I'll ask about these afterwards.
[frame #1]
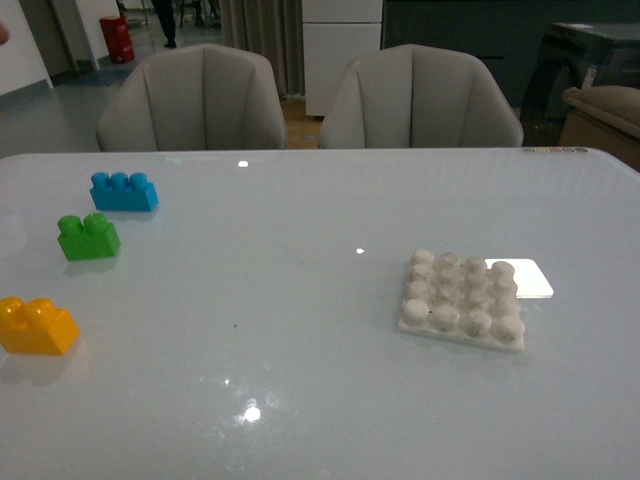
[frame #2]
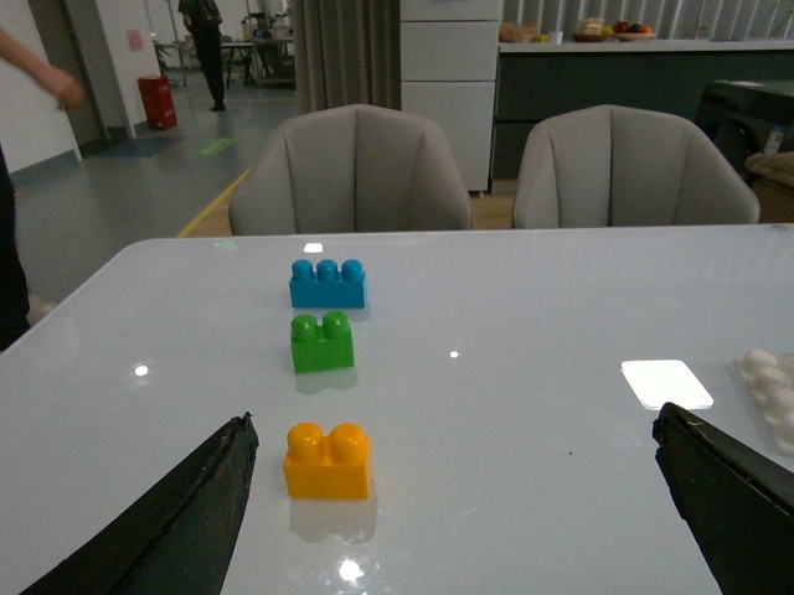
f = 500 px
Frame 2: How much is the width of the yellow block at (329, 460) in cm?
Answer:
6.4 centimetres
